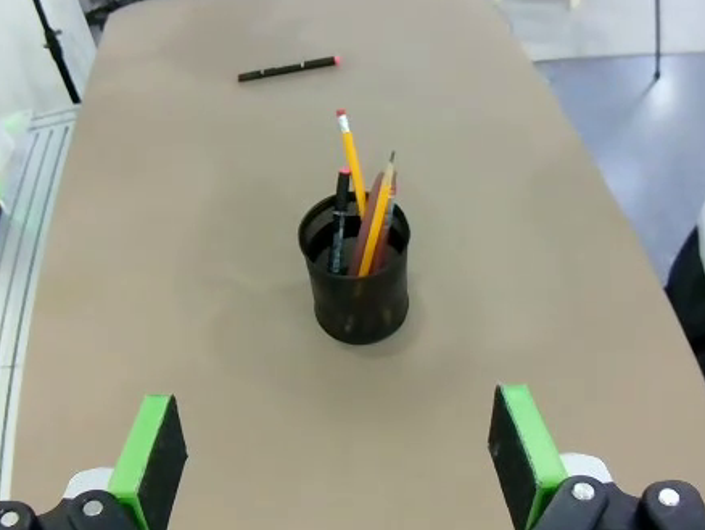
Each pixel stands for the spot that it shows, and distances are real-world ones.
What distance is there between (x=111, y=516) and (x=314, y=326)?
1.343 ft

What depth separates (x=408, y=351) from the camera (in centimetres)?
47.9

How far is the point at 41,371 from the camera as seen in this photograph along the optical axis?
19.11 inches

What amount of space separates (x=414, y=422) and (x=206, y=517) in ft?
0.57

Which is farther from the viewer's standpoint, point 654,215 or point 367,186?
point 654,215

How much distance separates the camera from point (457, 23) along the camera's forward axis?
77.0 cm

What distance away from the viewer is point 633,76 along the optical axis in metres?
2.18

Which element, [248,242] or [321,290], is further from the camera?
[248,242]

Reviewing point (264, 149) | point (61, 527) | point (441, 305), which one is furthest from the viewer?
point (264, 149)

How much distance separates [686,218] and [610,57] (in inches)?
36.33

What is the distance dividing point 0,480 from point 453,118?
0.67 metres

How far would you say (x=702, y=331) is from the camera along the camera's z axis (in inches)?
25.70

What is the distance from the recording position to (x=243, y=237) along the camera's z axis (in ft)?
1.85

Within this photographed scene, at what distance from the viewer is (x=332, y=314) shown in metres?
0.46

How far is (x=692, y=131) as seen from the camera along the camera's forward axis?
1.96m

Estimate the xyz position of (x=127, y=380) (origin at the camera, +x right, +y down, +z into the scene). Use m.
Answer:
(-0.193, 0.102, 0.476)

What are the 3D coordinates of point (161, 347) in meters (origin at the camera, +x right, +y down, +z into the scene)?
(-0.167, 0.073, 0.496)
